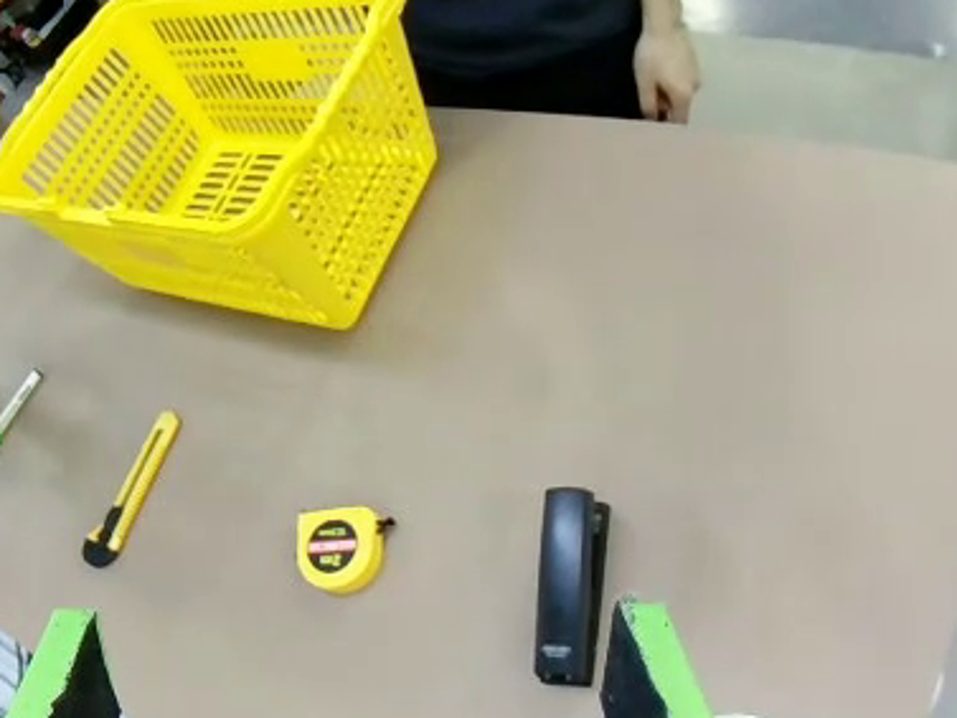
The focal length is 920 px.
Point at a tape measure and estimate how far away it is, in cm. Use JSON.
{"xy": [338, 539], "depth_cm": 62.8}
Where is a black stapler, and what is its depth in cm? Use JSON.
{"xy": [577, 518], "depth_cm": 52.2}
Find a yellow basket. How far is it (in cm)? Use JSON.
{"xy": [227, 145], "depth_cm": 93.1}
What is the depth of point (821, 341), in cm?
56.3
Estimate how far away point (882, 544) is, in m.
0.482
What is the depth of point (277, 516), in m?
0.685
